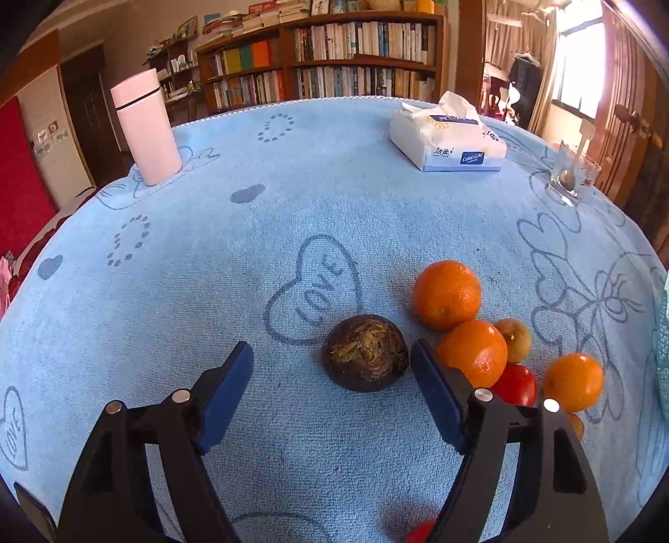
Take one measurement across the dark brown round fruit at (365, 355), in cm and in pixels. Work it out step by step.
Physical span ≈ 3.7 cm
Edges: (365, 314), (365, 392)
Span in pixels = 392 - 314 = 78 px
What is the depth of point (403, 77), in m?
0.876
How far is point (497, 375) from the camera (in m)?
0.094
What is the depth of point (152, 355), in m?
0.125
